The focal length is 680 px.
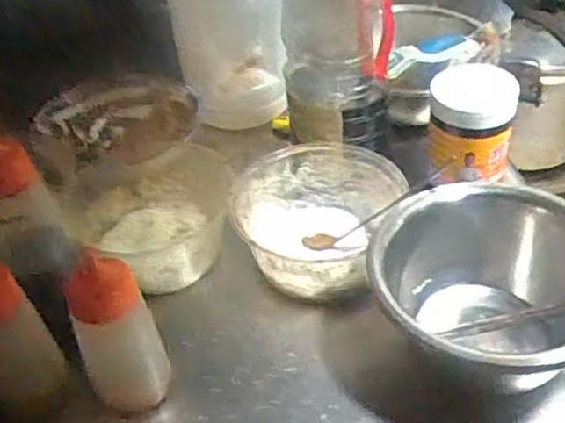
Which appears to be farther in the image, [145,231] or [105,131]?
[105,131]

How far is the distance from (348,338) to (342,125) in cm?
21.7

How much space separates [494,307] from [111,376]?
34.2 centimetres

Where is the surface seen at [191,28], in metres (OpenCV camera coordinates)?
(-0.111, -0.222, 0.826)

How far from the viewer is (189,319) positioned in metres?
0.640

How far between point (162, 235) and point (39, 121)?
0.235 meters

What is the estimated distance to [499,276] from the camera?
616 mm

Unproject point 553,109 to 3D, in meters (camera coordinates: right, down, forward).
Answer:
(0.764, -0.289, 1.877)

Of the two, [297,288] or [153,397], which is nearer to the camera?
[153,397]

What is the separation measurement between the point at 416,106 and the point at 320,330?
0.318m

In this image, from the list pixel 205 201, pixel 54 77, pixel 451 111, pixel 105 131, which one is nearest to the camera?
pixel 451 111

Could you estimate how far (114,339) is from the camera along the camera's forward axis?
0.536 meters

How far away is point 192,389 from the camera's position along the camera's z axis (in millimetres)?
572

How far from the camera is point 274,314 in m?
0.643

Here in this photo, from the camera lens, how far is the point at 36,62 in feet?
3.358

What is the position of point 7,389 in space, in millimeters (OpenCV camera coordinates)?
(-215, 140, 541)

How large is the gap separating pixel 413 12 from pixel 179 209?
0.442 m

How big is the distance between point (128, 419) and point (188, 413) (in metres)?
0.051

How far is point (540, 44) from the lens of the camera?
190.1cm

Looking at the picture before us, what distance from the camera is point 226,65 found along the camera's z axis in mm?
885

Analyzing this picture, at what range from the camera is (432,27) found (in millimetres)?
927

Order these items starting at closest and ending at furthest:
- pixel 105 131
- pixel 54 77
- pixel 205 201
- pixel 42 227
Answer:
pixel 42 227
pixel 205 201
pixel 105 131
pixel 54 77
